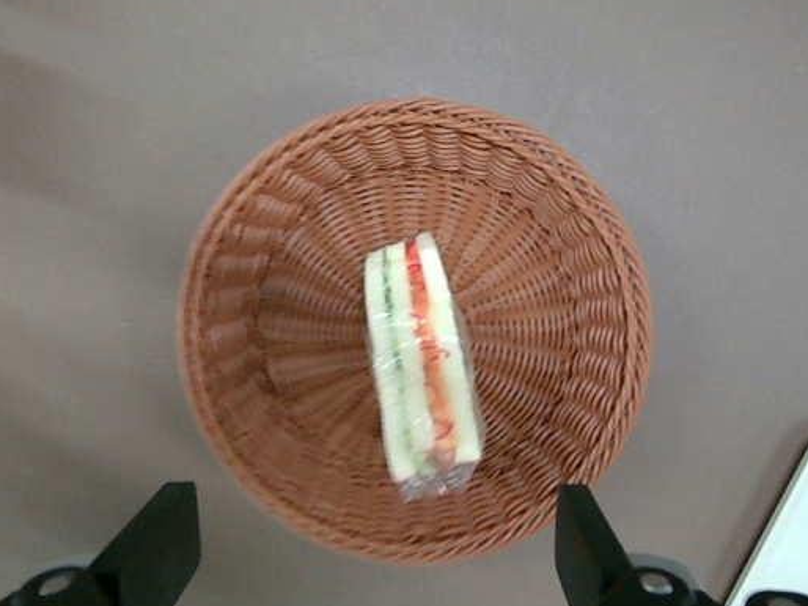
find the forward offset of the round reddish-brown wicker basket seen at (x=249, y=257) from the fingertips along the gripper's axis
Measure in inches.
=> 9.6
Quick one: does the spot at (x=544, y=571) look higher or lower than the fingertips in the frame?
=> lower
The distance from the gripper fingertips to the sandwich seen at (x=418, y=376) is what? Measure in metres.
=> 0.167
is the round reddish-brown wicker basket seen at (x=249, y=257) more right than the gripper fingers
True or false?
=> false
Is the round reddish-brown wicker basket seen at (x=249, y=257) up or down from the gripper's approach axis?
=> up
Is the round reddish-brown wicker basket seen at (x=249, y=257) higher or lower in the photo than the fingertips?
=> higher
